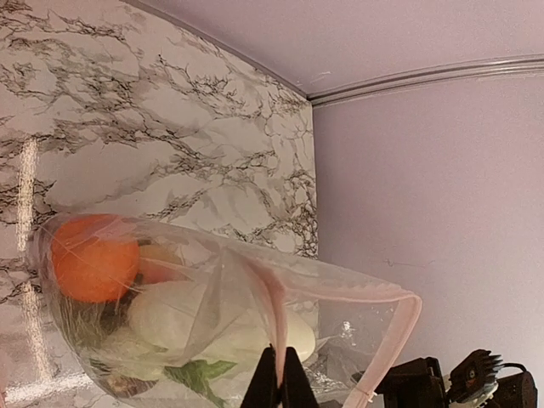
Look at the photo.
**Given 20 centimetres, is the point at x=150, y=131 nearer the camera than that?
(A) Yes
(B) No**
(B) No

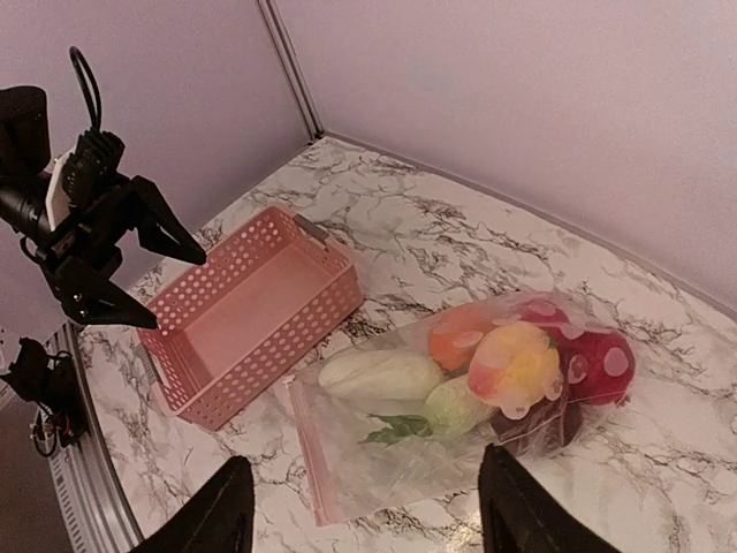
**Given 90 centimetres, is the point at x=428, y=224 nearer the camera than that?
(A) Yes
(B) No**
(A) Yes

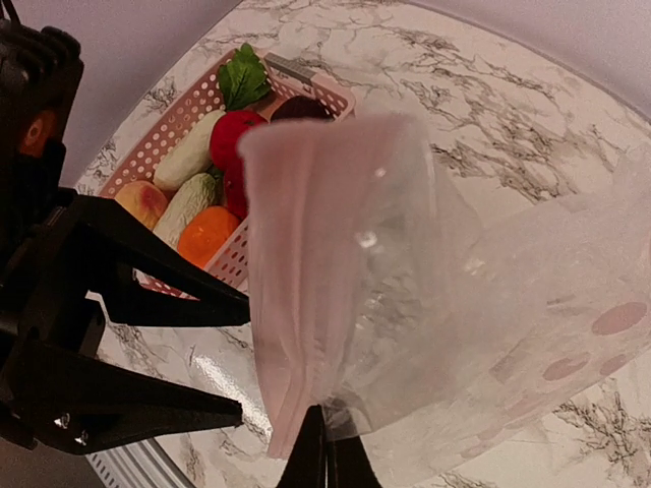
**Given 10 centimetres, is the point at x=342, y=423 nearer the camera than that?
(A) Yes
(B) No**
(A) Yes

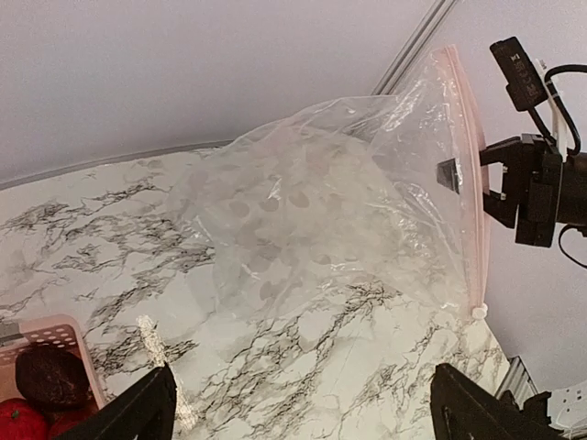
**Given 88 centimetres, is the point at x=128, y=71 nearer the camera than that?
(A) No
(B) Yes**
(B) Yes

